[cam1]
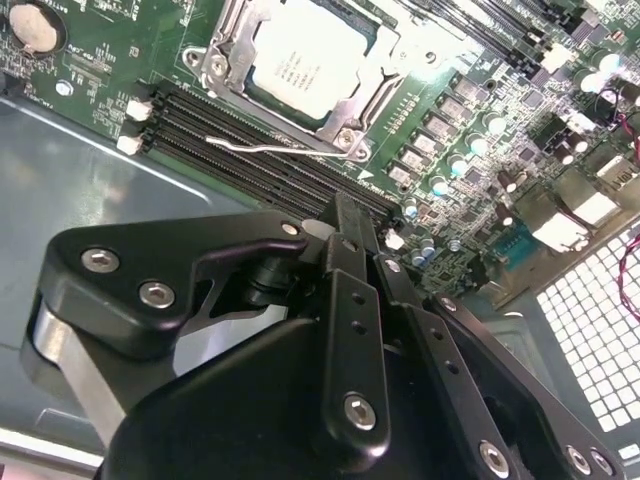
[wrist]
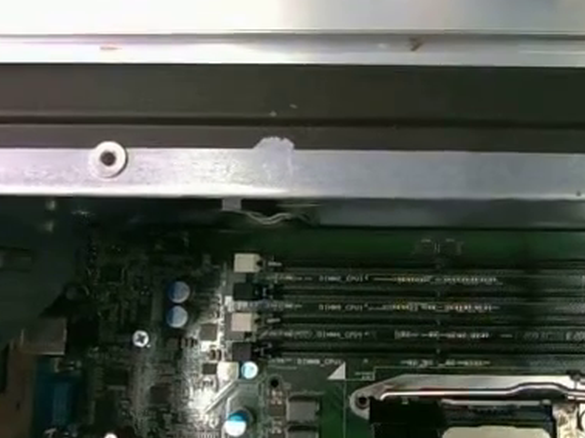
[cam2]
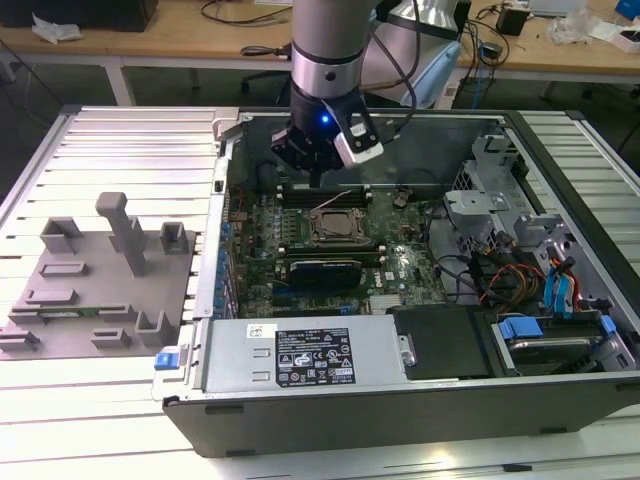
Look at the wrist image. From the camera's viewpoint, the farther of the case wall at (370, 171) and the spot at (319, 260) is the spot at (319, 260).
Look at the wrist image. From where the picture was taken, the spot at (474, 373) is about 9 inches away.
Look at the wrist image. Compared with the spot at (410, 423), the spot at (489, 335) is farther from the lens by 3 inches.
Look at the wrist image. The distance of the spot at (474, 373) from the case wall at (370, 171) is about 6 inches.
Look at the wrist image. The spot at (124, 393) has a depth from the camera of 9 inches.
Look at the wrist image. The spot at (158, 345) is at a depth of 9 inches.
